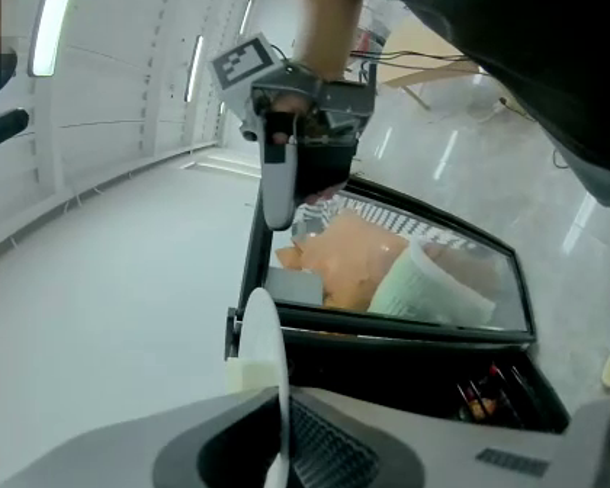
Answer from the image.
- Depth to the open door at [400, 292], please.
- about 636 mm
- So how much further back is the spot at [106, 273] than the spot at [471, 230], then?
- about 257 mm
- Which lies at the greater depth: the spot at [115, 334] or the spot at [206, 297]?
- the spot at [206, 297]
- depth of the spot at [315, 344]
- about 359 mm
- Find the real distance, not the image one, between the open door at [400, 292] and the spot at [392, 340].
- about 256 mm
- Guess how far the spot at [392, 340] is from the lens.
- about 409 mm
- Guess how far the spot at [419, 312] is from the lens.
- about 605 mm
